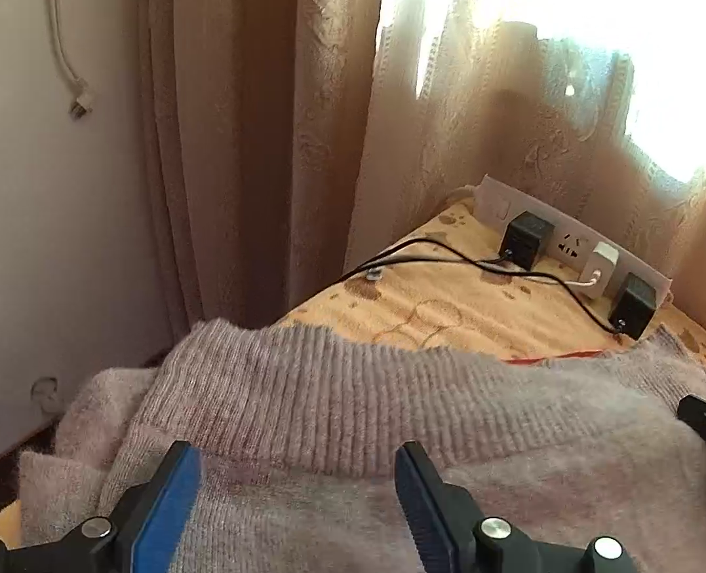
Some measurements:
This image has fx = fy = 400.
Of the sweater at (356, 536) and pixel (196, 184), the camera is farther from pixel (196, 184).
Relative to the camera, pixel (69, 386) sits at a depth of 28.9 inches.
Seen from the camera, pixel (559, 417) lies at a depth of 6.2 inches.
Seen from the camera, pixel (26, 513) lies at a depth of 3.2 inches.
